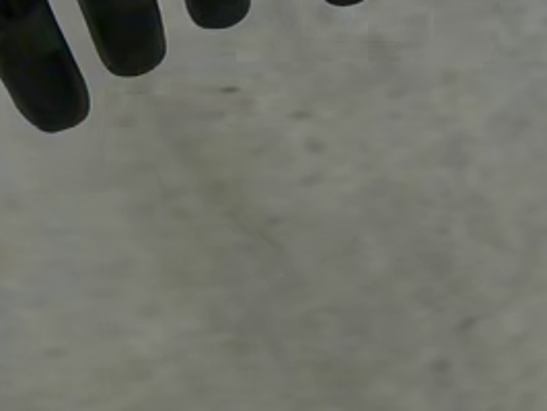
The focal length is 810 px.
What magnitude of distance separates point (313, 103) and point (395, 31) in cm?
9.9

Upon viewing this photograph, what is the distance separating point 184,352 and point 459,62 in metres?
0.334

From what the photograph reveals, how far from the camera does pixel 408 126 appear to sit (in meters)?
0.669

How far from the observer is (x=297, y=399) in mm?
599

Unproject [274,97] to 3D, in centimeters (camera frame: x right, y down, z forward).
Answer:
(0.2, -8.4, 65.8)

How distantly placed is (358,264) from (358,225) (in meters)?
0.032

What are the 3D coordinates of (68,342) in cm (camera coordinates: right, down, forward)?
(-14.5, 9.8, 58.7)

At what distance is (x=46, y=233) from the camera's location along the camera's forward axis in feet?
1.987

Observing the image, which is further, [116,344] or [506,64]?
[506,64]

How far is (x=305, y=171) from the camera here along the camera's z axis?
646 mm

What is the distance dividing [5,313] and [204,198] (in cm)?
16.4

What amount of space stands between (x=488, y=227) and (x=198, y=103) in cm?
25.3

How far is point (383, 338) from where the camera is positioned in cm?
62.1

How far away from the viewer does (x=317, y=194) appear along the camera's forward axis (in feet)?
2.109

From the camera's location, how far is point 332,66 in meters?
0.672

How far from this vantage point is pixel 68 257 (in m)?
0.603

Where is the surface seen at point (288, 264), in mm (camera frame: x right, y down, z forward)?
(12, 46, 625)

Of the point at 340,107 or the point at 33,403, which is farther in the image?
the point at 340,107

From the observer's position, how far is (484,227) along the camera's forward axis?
657 millimetres

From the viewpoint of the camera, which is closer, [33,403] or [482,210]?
[33,403]

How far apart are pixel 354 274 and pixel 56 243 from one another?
222 mm
